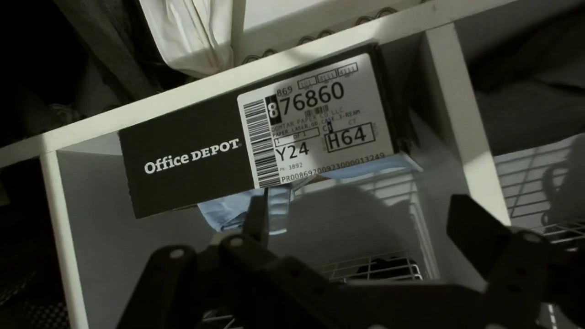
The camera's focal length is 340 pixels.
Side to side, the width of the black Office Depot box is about 7.8 cm.
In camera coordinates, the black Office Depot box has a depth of 23.7 cm.
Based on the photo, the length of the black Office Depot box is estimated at 22.2 cm.
